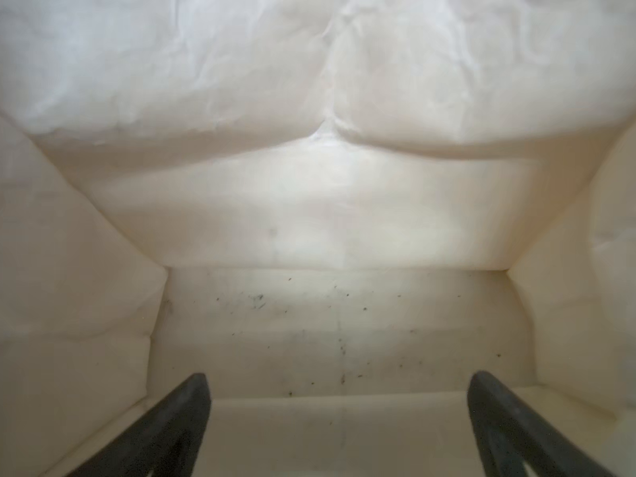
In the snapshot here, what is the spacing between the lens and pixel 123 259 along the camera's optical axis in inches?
8.73

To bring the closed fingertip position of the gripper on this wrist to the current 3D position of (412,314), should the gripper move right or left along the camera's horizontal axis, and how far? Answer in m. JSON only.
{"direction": "right", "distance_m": 0.073}

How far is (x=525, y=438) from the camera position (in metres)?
0.065

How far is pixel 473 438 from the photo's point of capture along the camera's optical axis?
0.167 meters

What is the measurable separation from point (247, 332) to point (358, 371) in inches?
3.76

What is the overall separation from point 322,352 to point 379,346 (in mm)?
45

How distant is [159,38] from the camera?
11.5 centimetres

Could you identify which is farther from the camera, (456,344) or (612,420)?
(456,344)

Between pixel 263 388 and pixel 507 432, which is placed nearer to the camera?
pixel 507 432

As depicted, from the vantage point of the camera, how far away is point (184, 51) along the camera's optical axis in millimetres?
119

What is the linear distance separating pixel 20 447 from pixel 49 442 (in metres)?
0.014

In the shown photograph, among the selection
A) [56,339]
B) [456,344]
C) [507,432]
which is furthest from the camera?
[456,344]

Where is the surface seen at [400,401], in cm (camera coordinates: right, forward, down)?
(5.9, 18.6, 10.8)

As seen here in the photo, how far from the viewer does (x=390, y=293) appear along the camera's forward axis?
0.236 m

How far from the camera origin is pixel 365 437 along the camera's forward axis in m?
0.177

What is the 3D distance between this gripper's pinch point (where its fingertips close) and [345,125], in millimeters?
124

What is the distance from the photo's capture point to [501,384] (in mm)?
82

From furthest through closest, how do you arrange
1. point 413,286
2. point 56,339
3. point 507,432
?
point 413,286, point 56,339, point 507,432

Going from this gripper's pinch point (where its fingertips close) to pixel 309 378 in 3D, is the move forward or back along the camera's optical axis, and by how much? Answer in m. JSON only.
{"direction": "forward", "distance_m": 0.107}

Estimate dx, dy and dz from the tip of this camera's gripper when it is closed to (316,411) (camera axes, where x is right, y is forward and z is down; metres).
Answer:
(-0.008, 0.094, 0.064)

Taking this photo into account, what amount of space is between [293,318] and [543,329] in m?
0.197

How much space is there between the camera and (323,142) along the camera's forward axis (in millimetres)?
161

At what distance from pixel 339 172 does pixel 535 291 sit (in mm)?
179

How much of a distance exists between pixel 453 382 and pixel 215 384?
0.175 metres

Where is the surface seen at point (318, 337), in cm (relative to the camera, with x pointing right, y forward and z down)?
(0.2, 21.9, 7.5)

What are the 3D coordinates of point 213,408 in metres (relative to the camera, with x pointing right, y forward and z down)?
(-0.073, 0.198, 0.113)

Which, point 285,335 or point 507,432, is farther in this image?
point 285,335
